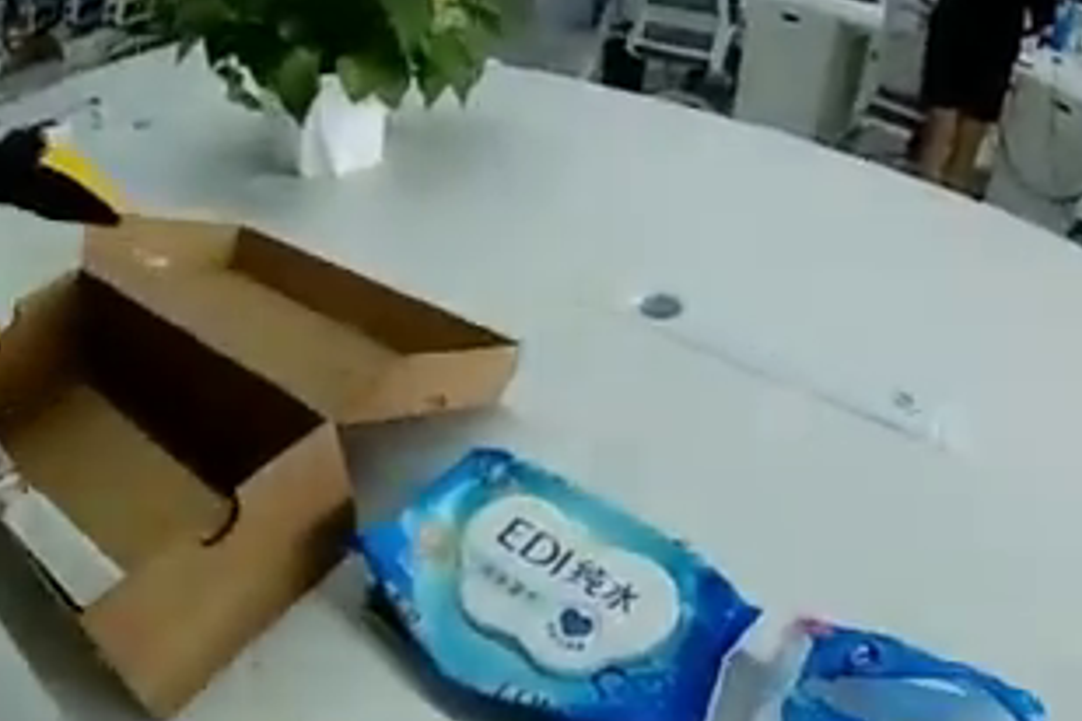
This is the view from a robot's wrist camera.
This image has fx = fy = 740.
Operator: Scanning the image left to right, which of the soft blue-and-white plastic pack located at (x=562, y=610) or the plant would the arm reach last?
Robot: The soft blue-and-white plastic pack
Operator: If they were exactly equal in size, which would fill less of the frame: the plant or the soft blue-and-white plastic pack?
Robot: The plant
Operator: If the arm drove the camera straight at either of the plant or the soft blue-and-white plastic pack at the same speed, which would leave more time to stop before impact?
Robot: The plant
Operator: If you slide a sheet of paper up over the printed photo from its bottom edge, which of the plant or the soft blue-and-white plastic pack gets hidden first?
Robot: The soft blue-and-white plastic pack
Operator: If pixels are streamed from the bottom row upward, does the soft blue-and-white plastic pack arrive before the plant?
Robot: Yes
Operator: Counting items across the picture from one side, which side, left or right, should you count from for the soft blue-and-white plastic pack to be counted before the plant?
Robot: Right
